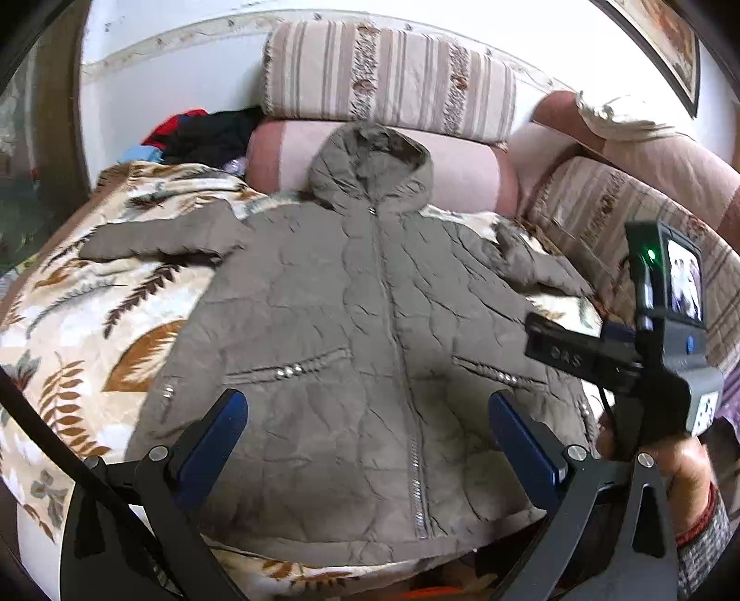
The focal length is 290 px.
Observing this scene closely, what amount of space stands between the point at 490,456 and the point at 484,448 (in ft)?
0.034

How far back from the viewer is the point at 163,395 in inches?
8.15

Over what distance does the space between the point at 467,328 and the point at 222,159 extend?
0.776 m

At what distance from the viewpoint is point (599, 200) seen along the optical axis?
0.527 m

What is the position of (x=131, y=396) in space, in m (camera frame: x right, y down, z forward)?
(-0.270, 0.099, 0.228)

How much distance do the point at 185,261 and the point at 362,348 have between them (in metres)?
0.342

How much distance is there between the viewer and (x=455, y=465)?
22.4 centimetres

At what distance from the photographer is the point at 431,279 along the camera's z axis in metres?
0.445

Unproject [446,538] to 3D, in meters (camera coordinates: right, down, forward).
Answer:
(0.066, 0.195, 0.178)

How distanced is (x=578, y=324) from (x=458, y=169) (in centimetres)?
51.9

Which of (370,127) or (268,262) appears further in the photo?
(370,127)

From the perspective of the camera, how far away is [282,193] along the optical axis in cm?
62.6

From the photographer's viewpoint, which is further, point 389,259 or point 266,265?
point 389,259

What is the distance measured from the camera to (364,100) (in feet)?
2.004

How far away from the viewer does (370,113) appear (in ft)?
2.097

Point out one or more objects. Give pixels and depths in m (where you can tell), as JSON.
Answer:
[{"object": "quilted jacket", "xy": [370, 361], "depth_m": 0.293}, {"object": "leaf-print bedspread", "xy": [93, 324]}]

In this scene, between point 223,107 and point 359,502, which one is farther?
point 223,107

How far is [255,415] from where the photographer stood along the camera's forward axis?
0.238 meters
